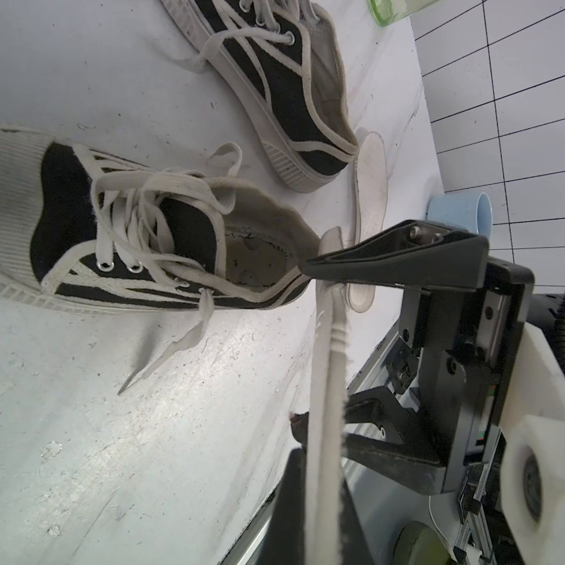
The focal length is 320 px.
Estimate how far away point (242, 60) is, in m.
0.243
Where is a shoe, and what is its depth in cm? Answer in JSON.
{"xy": [270, 45], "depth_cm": 23.3}
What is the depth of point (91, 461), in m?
0.217
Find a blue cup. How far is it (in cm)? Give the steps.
Position in the image: (455, 208)
Edge pixels: (431, 198), (492, 217)
Apparent size = √((492 - 431)² + (217 - 198)²) = 64 px
True size ≈ 10.7 cm
Depth = focal length × true size / apparent size = 320 × 10.7 / 64 = 53.5 cm
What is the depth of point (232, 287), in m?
0.193
